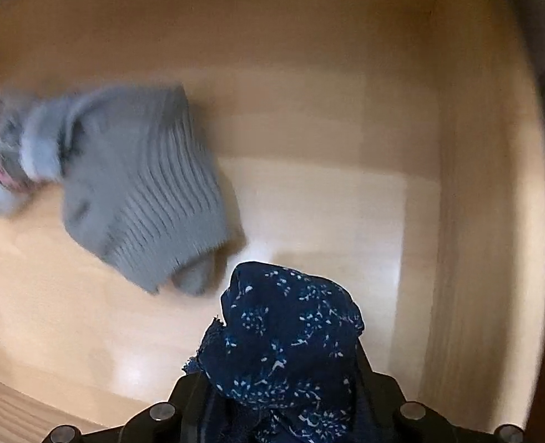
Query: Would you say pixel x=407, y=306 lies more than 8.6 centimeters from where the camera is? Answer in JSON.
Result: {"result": true}
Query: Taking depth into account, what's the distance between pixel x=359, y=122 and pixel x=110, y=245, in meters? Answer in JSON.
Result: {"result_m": 0.152}
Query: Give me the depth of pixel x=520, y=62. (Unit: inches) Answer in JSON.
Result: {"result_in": 4.0}
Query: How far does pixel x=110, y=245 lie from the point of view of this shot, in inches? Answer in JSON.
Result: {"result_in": 6.3}
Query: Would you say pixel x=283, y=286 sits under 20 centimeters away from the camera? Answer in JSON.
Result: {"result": true}
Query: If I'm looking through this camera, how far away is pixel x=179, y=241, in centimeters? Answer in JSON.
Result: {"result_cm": 15.6}
